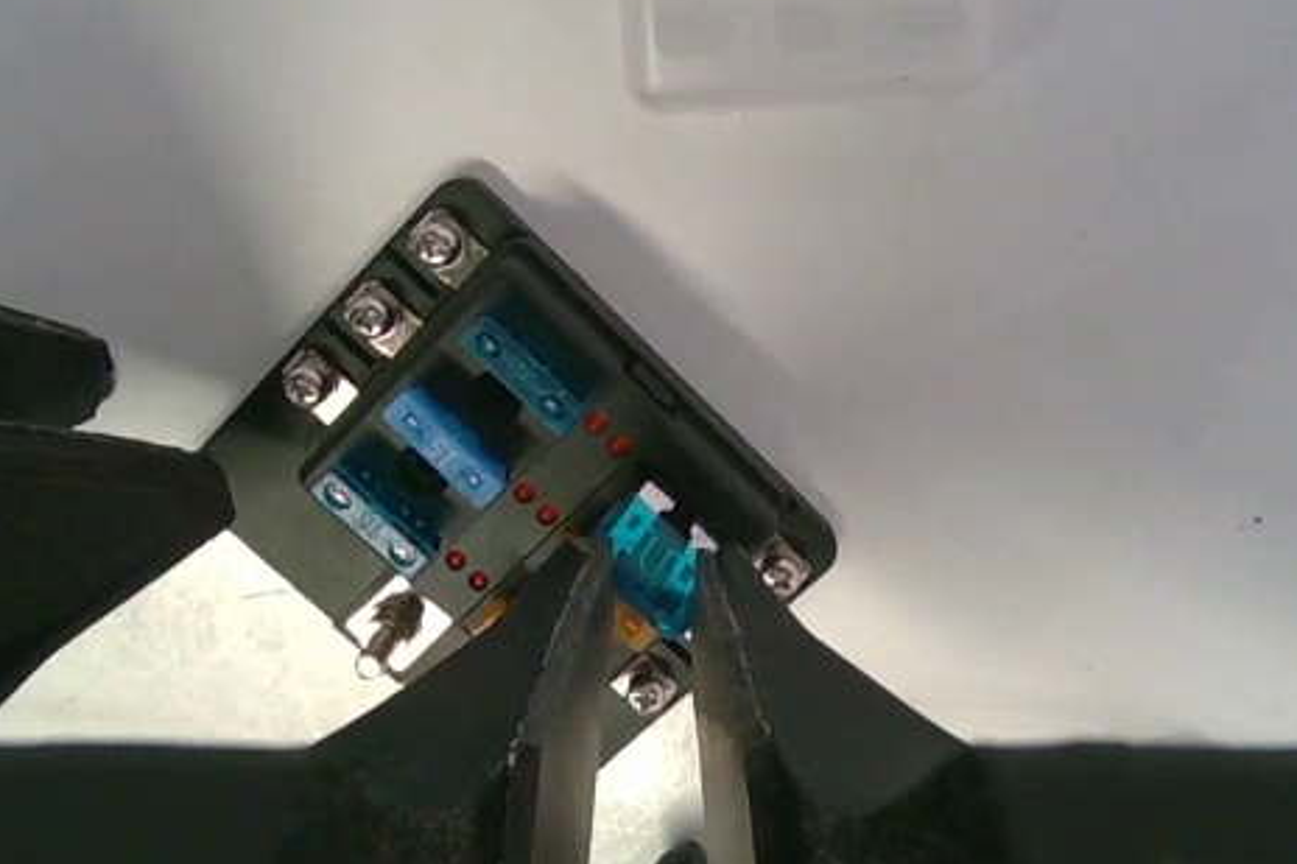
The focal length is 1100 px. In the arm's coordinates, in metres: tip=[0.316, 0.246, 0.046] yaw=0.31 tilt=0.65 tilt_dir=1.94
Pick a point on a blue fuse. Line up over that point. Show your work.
Blue fuse: at (417, 418)
Spot straight below the gripper: (638, 528)
Error right in the image ≈ -0.033 m
Error up in the image ≈ 0.017 m
Image right, in the arm's axes = (cos(yaw), sin(yaw)) = (cos(0.31), sin(0.31)) = (0.952, 0.305)
Image up, in the arm's axes = (-sin(yaw), cos(yaw)) = (-0.305, 0.952)
Move = error right × image right + error up × image up = -0.033 × (0.952, 0.305) + 0.017 × (-0.305, 0.952) = (-0.037, 0.006) m
Goal = tip + move = (0.316, 0.246) + (-0.037, 0.006) = (0.279, 0.252) m
Length of the move = √((-0.037)² + 0.006²) = 0.037 m
Already lined up (within 0.02 m)? 0.037 ≥ 0.02, so no
